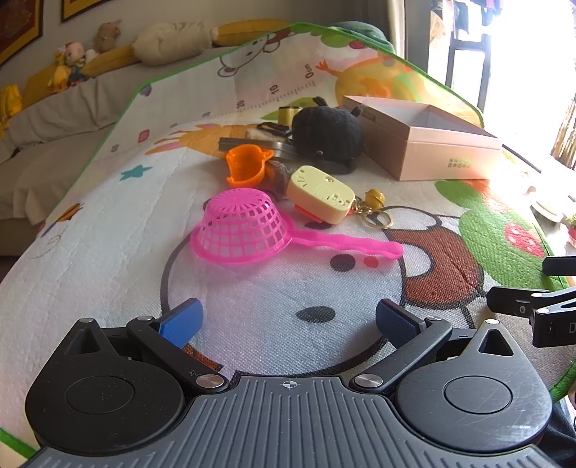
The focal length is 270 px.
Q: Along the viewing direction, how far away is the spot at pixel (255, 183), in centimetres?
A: I'd say 26.3 cm.
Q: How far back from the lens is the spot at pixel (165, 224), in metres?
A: Depth: 0.223 m.
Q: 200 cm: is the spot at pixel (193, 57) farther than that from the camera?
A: no
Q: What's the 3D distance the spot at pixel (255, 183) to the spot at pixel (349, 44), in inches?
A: roughly 22.9 in
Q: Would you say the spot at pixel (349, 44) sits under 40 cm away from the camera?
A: no
